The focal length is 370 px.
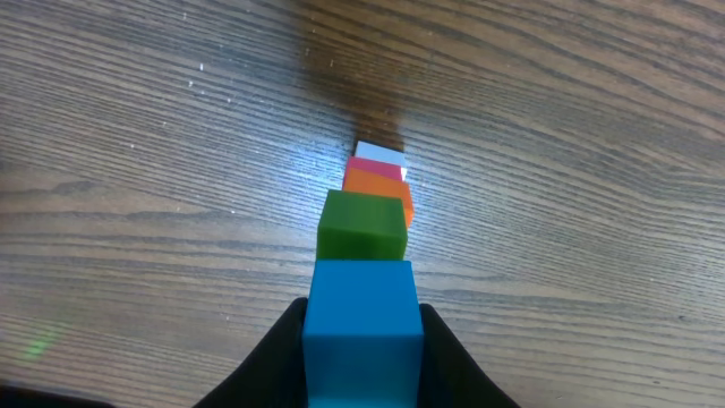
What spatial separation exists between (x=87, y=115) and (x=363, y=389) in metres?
0.205

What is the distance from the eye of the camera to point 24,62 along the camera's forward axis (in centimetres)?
18.5

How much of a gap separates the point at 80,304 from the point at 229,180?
0.149m

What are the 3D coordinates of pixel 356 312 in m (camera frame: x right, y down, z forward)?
(-0.001, 0.023, 0.083)

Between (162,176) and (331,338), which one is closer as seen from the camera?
(331,338)

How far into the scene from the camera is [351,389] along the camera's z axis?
3.20 inches

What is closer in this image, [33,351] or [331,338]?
[331,338]

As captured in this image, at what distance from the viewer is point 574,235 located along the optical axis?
21.7 cm

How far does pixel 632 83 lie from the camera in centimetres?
18.1

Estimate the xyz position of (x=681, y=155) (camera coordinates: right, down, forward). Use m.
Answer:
(0.170, -0.028, 0.195)

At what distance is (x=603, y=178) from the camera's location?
0.202 m

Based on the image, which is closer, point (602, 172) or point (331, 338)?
point (331, 338)

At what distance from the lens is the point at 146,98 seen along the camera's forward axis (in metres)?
0.191

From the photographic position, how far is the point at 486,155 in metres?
0.199

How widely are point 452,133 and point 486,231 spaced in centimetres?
6.4

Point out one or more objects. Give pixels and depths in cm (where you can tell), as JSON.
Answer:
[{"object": "counter", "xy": [589, 170], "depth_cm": 20.0}, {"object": "green cube", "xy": [363, 224], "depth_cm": 11.0}, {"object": "white cube", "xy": [381, 151], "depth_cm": 19.1}, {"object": "orange cube", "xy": [383, 184]}, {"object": "blue cube", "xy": [363, 329], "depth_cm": 7.8}]

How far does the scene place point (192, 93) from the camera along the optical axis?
189mm

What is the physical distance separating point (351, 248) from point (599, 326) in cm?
22.3
